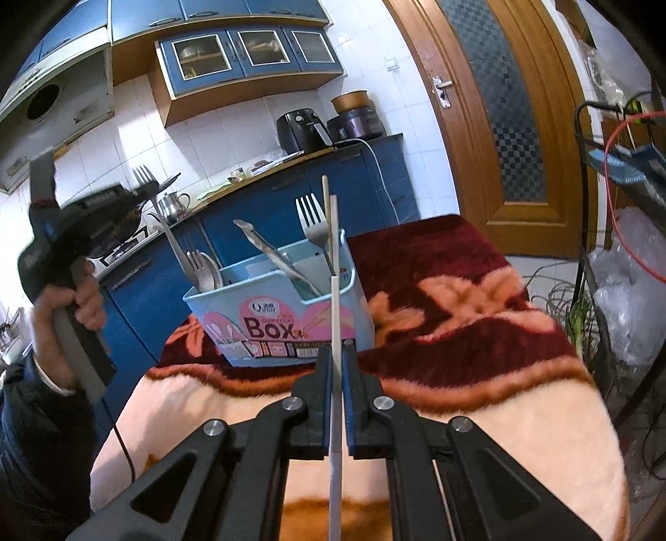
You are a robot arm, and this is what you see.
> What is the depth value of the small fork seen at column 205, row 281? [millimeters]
About 285 mm
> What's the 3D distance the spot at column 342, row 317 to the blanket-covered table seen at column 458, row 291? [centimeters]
About 13.9 cm
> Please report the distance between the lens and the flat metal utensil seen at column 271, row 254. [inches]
About 9.9 in
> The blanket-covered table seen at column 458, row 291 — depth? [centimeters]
About 26.5 cm
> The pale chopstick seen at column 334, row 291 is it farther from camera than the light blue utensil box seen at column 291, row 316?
Nope
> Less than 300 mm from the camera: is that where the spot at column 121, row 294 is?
Nope
